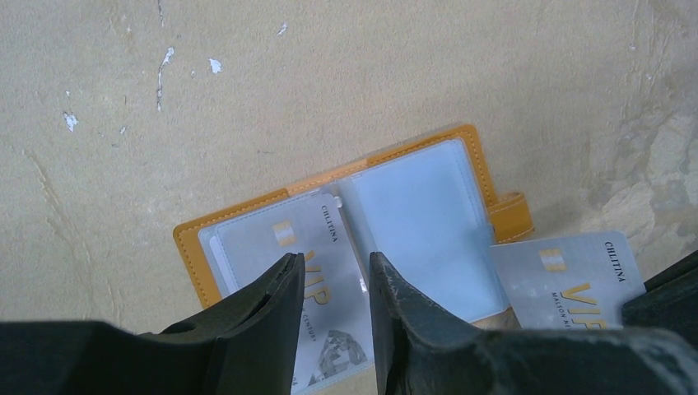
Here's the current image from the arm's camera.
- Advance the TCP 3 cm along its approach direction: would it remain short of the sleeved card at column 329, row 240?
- no
